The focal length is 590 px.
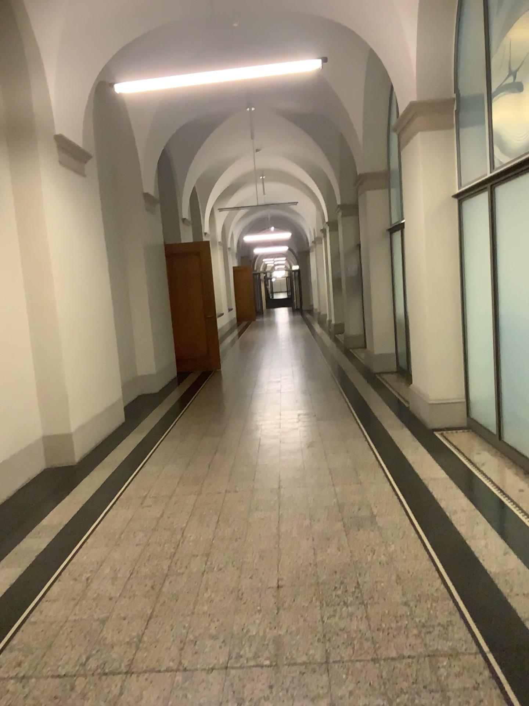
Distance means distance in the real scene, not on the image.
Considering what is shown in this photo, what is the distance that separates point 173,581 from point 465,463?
257 cm

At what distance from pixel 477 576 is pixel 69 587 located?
208 cm

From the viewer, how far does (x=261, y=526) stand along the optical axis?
3.70 metres

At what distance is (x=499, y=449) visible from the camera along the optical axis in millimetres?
4867

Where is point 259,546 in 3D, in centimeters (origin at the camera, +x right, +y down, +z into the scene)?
(-4, 114, 343)

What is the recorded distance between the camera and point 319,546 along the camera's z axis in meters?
3.36

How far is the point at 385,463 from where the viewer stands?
475 centimetres

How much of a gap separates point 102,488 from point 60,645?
2124 millimetres

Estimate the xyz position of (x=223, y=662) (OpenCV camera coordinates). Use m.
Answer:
(-0.17, 1.26, 2.39)

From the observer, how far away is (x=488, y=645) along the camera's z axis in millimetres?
2367

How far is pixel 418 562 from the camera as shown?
3.06 meters

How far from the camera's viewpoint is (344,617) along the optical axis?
2617mm

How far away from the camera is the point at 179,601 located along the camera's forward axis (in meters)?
2.87

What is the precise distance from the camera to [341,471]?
15.2ft

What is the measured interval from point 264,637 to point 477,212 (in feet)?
12.3

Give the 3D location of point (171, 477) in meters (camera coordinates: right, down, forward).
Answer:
(-0.77, 1.02, 4.76)
